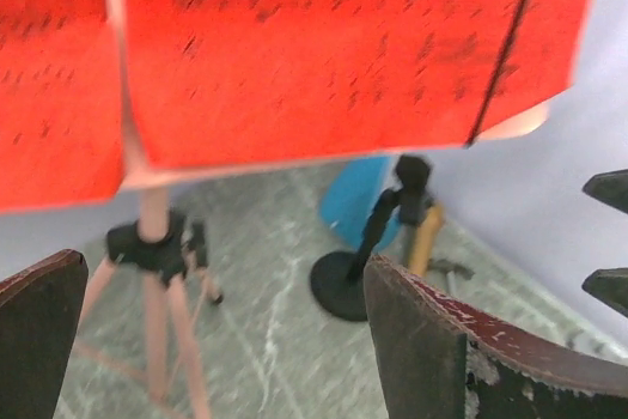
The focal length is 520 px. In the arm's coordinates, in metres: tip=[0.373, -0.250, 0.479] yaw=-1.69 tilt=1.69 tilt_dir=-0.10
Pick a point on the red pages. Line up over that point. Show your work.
Red pages: at (134, 43)
Spot straight below the gripper: below the image
Error right in the image ≈ -0.040 m
Error up in the image ≈ 0.092 m
Image right, in the arm's axes = (cos(yaw), sin(yaw)) = (cos(-1.69), sin(-1.69)) = (-0.119, -0.993)
Image up, in the arm's axes = (-sin(yaw), cos(yaw)) = (0.993, -0.119)
Move = error right × image right + error up × image up = -0.040 × (-0.119, -0.993) + 0.092 × (0.993, -0.119) = (0.096, 0.029) m
Target = tip + move = (0.373, -0.250) + (0.096, 0.029) = (0.469, -0.221) m
Length of the move = √(0.096² + 0.029²) = 0.100 m
Lined up before the move (within 0.02 m)? 0.100 ≥ 0.02, so no
